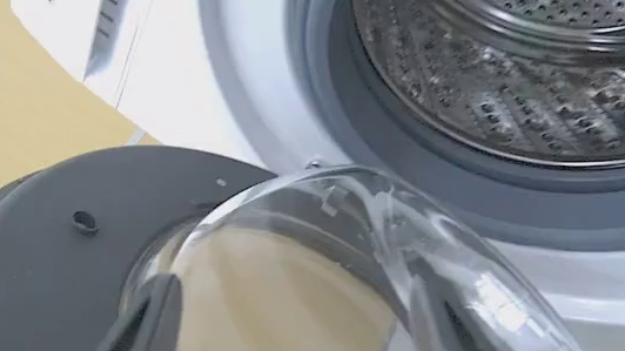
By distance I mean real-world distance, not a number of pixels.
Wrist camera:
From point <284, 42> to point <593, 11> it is 43 centimeters.
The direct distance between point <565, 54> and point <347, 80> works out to 33 centimeters.
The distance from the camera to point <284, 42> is 44 centimeters.
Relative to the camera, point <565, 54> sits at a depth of 69 centimeters.
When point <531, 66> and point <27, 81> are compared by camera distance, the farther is point <27, 81>.
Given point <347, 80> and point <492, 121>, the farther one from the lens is point <492, 121>.
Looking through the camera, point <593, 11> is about 69 centimeters away.
